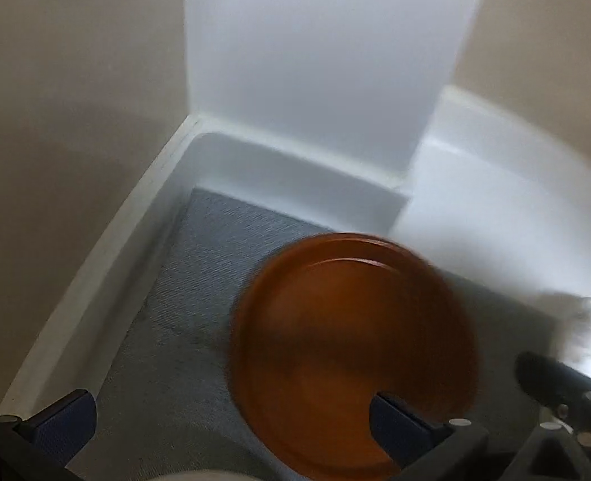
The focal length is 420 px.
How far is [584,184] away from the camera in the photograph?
0.35 metres

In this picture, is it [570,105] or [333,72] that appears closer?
[333,72]

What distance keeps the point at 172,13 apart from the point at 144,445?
0.23m

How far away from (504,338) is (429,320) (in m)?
0.06

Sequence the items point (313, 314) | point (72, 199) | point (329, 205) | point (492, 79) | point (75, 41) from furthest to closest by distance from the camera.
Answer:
point (492, 79)
point (329, 205)
point (313, 314)
point (72, 199)
point (75, 41)

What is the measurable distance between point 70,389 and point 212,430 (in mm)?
78

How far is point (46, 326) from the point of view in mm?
166

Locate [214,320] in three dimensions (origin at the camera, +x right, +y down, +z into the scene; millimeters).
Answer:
(-44, 44, 222)

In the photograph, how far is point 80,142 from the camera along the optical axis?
160 mm

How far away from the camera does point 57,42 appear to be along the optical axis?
121mm

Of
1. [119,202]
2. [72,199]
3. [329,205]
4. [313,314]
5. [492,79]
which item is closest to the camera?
[72,199]

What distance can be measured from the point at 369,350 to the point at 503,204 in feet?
0.68

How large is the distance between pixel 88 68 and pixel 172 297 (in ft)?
0.43

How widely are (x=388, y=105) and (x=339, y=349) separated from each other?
0.463 ft

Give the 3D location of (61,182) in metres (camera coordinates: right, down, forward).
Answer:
(-0.097, -0.027, 0.156)

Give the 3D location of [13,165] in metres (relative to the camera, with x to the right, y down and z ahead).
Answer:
(-0.097, -0.030, 0.122)

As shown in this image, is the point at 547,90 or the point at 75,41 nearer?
the point at 75,41

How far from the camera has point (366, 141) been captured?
253mm

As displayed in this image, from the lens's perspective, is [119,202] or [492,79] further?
[492,79]

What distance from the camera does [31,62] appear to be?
4.41 inches

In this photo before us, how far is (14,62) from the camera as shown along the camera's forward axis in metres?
0.10

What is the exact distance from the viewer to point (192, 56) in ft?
0.76

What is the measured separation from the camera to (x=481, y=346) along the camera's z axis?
0.25 metres
